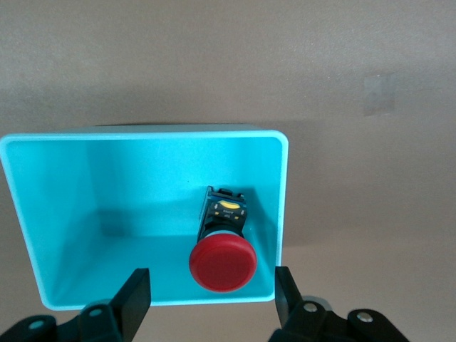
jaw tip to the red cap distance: 2.3 centimetres
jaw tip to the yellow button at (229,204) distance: 4.6 centimetres
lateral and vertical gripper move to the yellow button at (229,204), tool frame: right by 1.0 centimetres, up by 4.0 centimetres
